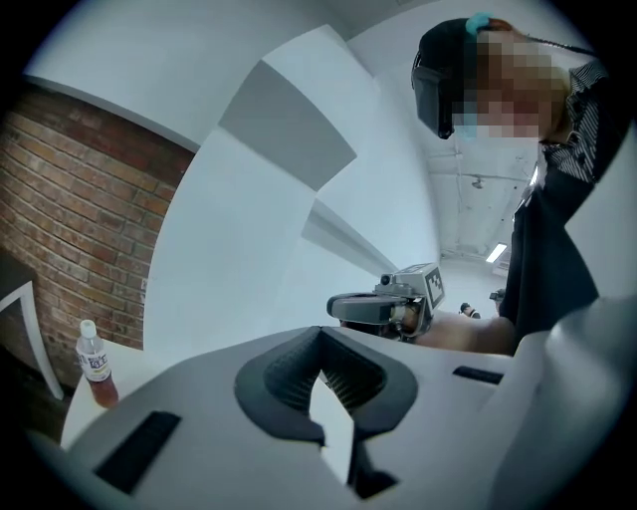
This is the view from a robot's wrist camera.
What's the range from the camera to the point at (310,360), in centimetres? Approximately 8.8 cm
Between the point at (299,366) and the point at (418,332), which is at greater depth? The point at (418,332)
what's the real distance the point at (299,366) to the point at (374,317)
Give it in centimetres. Approximately 14.1 cm
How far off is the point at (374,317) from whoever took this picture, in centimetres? Approximately 18.8 cm
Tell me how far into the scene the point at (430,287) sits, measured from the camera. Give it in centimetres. Approximately 21.1 cm
